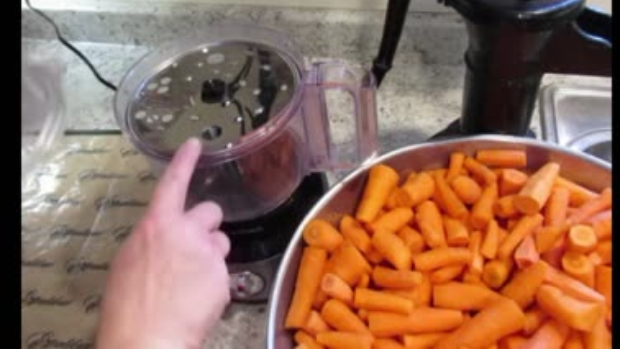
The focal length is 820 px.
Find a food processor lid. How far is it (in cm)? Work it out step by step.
Location: (212, 95)
Endpoints: (127, 122), (297, 67)
Span in pixels = √((297 - 127)² + (122 - 67)²) = 179 px
Real span ≈ 16.9 cm
Distance from the camera = focal length × real span / span in pixels = 820 × 16.9 / 179 = 77.4 cm
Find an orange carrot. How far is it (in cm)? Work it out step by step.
Location: (305, 285)
Endpoints: (292, 328), (317, 248)
Span in pixels = √((317 - 292)² + (328 - 248)²) = 84 px
Real span ≈ 7.6 cm
Distance from the camera = focal length × real span / span in pixels = 820 × 7.6 / 84 = 74.2 cm
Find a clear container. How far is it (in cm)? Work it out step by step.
Location: (243, 113)
Endpoints: (115, 97), (374, 130)
Span in pixels = √((374 - 115)² + (130 - 97)²) = 261 px
Real span ≈ 25.2 cm
Distance from the camera = focal length × real span / span in pixels = 820 × 25.2 / 261 = 79.2 cm
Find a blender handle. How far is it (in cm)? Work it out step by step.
Location: (322, 115)
Endpoints: (338, 59), (340, 169)
Span in pixels = √((340 - 338)² + (169 - 59)²) = 110 px
Real span ≈ 10.7 cm
Distance from the camera = focal length × real span / span in pixels = 820 × 10.7 / 110 = 79.8 cm
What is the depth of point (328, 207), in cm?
78.2
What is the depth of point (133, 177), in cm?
95.7
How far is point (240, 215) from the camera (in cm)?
82.9
